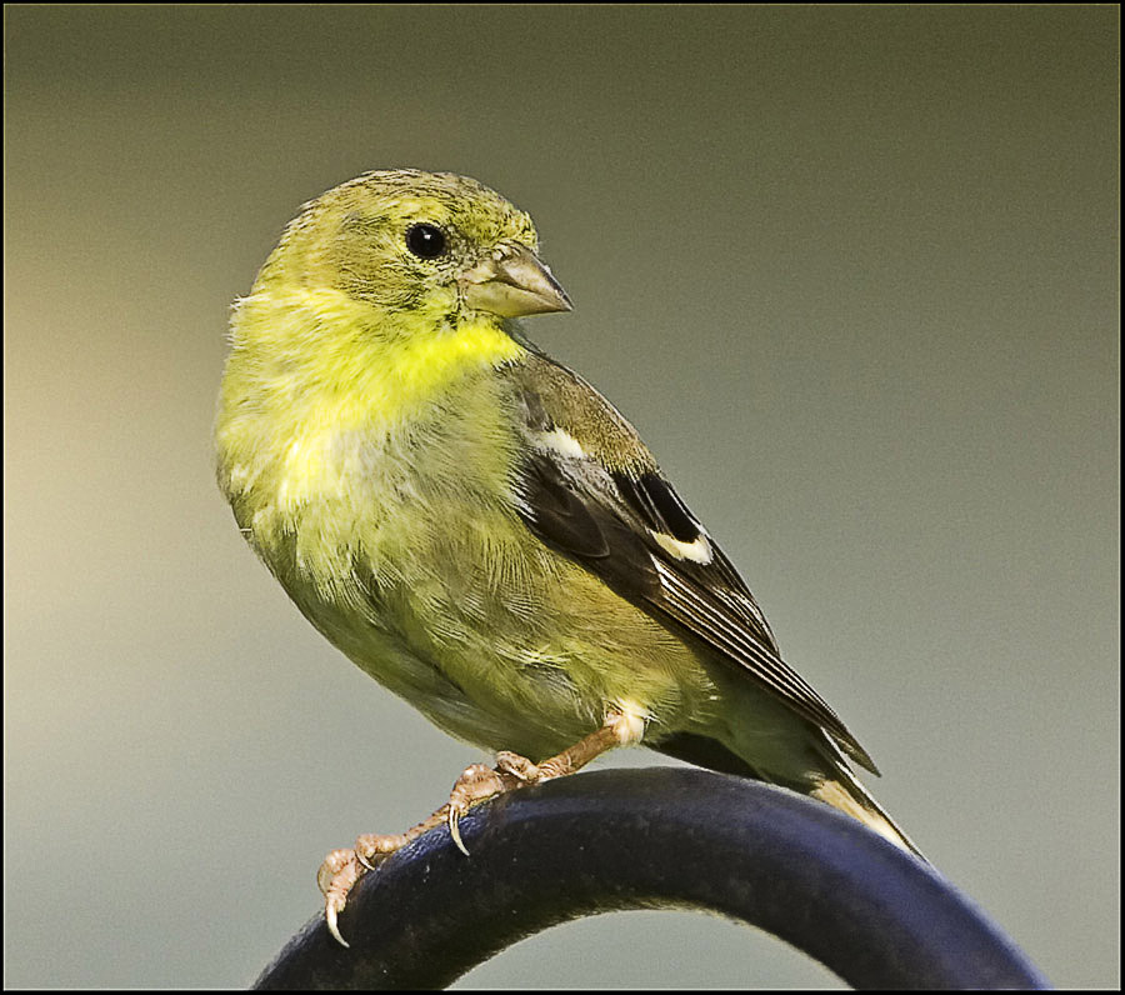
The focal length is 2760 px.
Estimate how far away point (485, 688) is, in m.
0.33
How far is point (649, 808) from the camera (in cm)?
26.1
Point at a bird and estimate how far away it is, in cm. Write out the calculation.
Location: (490, 513)
Edge pixels: (278, 244), (909, 850)
Span in the image = √((909 − 278)² + (850 − 244)²) = 875 px
Actual span ≈ 10.7 cm
Depth = focal length × actual span ÷ span in the image = 2760 × 10.7 ÷ 875 = 33.8 cm
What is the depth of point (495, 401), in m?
0.34
